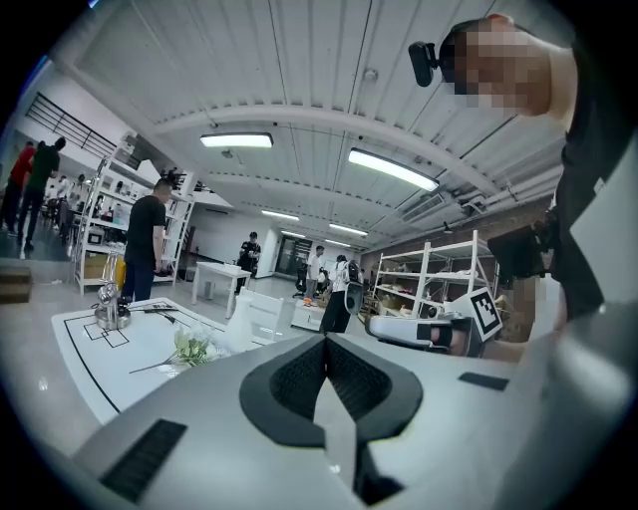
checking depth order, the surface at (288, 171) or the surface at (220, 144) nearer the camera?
Should be the surface at (220, 144).
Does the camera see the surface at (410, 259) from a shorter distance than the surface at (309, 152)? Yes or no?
no
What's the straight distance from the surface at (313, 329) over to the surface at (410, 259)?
Close to 2.64 m.
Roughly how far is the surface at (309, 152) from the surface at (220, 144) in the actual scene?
approx 1.35 m
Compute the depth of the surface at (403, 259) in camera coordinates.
Maybe 3.41 m.
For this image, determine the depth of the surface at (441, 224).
About 2.57 m.
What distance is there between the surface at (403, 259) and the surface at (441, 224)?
Best guess: 1.20 m.
